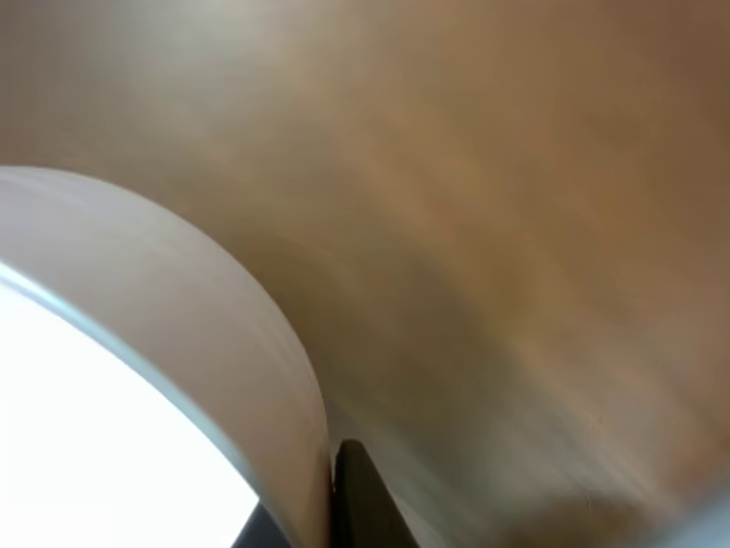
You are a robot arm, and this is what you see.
Query: Please determine whether the spot at x=455, y=7 is closer to the camera than the spot at x=577, y=331.
Result: yes
Query: i need the depth for the spot at x=484, y=177
Reply in plain English.
Result: It's 9.3 in away.
Query: Camera distance of the spot at x=547, y=179? Reply in plain English.
Result: Maybe 9.4 in.
Query: Next, the distance between the spot at x=572, y=5 and the spot at x=113, y=133. Reply in plain English.
Result: Around 7.6 in, point to point.
Query: From where this photo was taken, how far away is the spot at x=715, y=96? Reply in plain English.
Result: The depth is 9.3 in.
Query: depth of the spot at x=113, y=133
Reply in plain English.
Result: Around 8.7 in.
Query: What's the depth to the spot at x=572, y=5? Reply in plain English.
Result: 8.8 in or so.
Query: What's the straight distance from the spot at x=455, y=7 over to the spot at x=547, y=179? Reply in plain English.
Result: It's about 3.2 in.
